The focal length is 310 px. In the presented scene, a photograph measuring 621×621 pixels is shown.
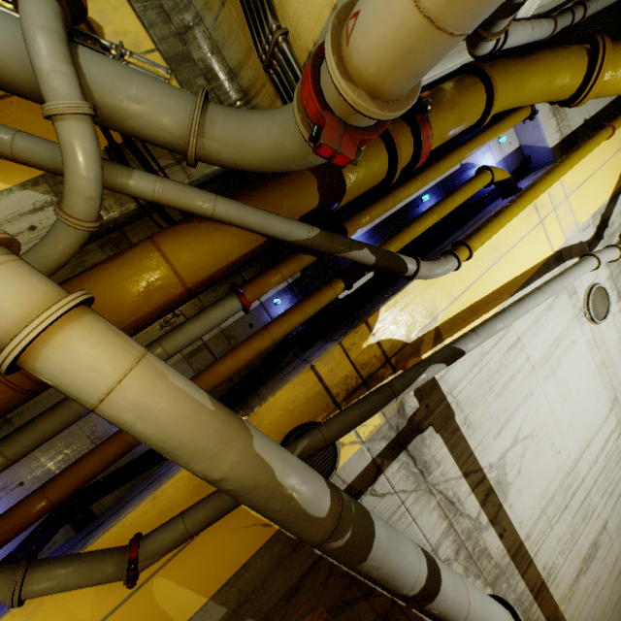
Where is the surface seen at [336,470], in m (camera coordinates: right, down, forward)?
(0.31, 1.95, 3.80)

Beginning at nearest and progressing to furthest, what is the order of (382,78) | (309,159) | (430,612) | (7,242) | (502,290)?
(382,78) < (7,242) < (309,159) < (430,612) < (502,290)

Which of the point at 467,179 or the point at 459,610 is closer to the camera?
the point at 459,610

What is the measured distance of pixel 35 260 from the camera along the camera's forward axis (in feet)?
8.19

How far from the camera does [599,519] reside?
6273 millimetres

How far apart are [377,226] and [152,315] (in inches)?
131

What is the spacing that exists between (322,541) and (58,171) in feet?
12.1

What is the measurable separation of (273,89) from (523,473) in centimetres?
682

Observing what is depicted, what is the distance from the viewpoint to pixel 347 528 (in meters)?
2.57

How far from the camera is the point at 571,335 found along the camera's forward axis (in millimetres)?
5926

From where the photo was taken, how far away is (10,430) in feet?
9.83

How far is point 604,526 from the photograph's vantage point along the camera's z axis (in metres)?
6.34

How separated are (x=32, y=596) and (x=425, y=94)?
615 cm

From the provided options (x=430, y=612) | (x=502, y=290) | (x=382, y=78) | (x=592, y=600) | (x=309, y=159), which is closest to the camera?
(x=382, y=78)

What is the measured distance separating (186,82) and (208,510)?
4253mm

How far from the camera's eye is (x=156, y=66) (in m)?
3.03

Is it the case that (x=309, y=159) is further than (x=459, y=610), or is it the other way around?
(x=459, y=610)

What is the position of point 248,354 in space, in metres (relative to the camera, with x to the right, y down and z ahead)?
(-0.69, 0.50, 3.50)

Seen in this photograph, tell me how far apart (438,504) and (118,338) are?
190 inches

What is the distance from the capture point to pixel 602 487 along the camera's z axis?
20.7 ft

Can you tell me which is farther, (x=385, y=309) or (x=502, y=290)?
(x=502, y=290)

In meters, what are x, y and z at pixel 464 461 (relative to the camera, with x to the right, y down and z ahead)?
(2.37, 2.32, 4.78)

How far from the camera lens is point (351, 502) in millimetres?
2750
